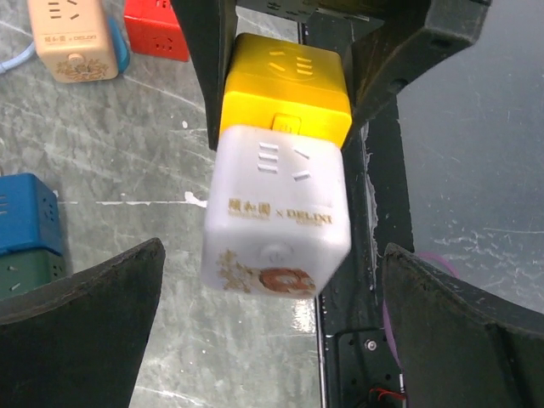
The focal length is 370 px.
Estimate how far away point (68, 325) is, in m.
0.083
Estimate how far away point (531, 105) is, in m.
0.529
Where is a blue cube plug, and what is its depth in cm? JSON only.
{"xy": [2, 207], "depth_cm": 28.2}
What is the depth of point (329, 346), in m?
0.392
